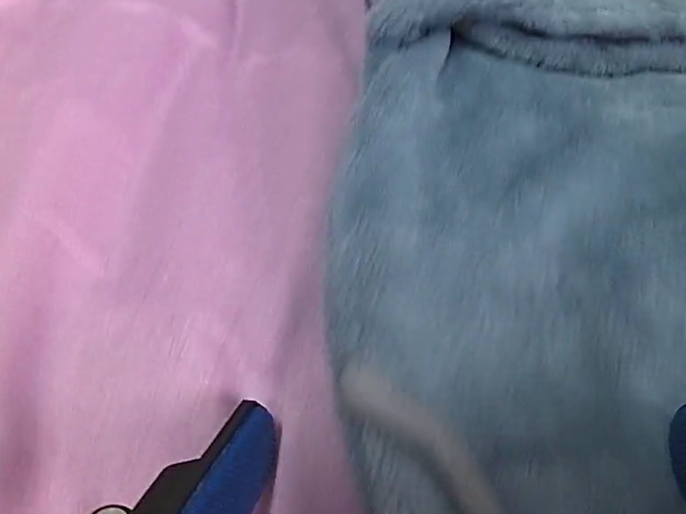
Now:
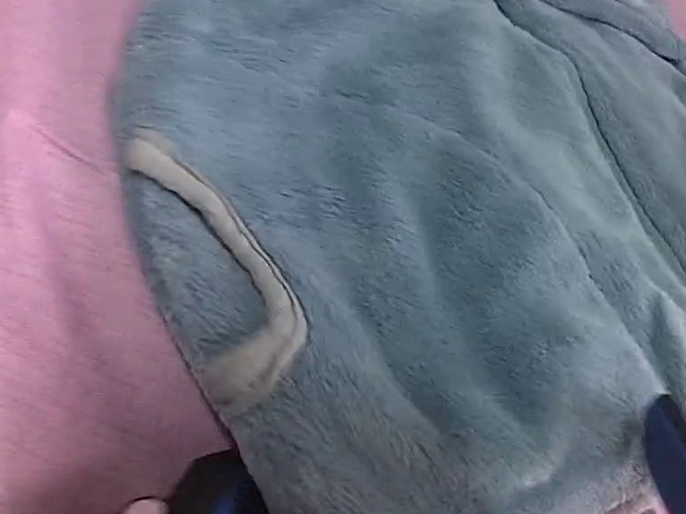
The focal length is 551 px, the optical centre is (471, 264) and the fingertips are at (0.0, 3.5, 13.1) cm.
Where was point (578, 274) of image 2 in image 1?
out of view
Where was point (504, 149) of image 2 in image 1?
out of view
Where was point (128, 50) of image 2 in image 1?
[330, 237]
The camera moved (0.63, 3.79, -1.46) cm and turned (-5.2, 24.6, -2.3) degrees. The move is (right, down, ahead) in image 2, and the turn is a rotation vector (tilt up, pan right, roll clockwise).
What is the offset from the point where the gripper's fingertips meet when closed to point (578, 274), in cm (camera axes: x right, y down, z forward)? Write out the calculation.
Same point in image 1: out of view, so can't triangulate
Depth by eye ≈ 14.0 cm
Right of the camera = (x − centre x) × depth ÷ focal length = (578 − 471) × 14.0 ÷ 551 = 2.7 cm
Down from the camera = (y − centre y) × depth ÷ focal length = (274 − 264) × 14.0 ÷ 551 = 0.3 cm
From the fingertips = (right, down, depth) − fingertips = (2.7, 0.3, 14.0) − (0.0, 3.5, 13.1) = (2.7, -3.2, 0.9) cm
If I closed now, would that point be between the fingertips? no
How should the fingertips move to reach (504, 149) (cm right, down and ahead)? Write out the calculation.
Same point in image 1: out of view, so can't triangulate
Depth by eye ≈ 16.2 cm
Right of the camera = (x − centre x) × depth ÷ focal length = (504 − 471) × 16.2 ÷ 551 = 1.0 cm
Down from the camera = (y − centre y) × depth ÷ focal length = (149 − 264) × 16.2 ÷ 551 = -3.4 cm
From the fingertips = (right, down, depth) − fingertips = (1.0, -3.4, 16.2) − (0.0, 3.5, 13.1) = (1.0, -6.9, 3.1) cm
If I closed now, would that point be between the fingertips? no
